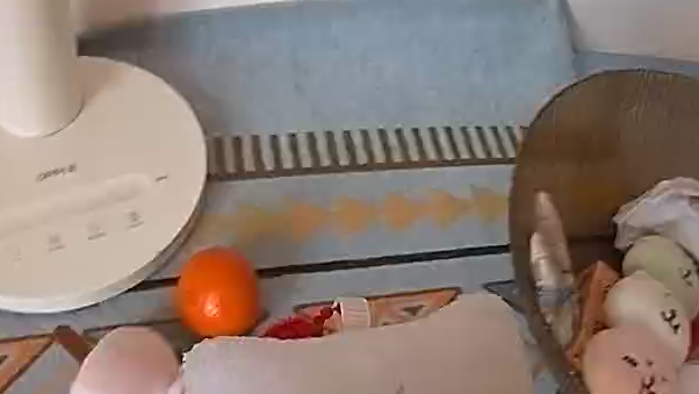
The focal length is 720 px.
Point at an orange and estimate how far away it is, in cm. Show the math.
Pixel: (215, 294)
Edges: (175, 295), (258, 288)
Size in pixels = sqrt((258 - 175)^2 + (295 - 288)^2) = 83 px
Physical size ≈ 3.7 cm
Distance = focal length * physical size / size in pixels = 720 * 3.7 / 83 = 32.1 cm
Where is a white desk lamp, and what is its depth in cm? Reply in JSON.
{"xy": [60, 178], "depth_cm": 32.9}
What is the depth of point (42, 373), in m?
0.298
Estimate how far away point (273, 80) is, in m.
0.411
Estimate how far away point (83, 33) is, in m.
0.383
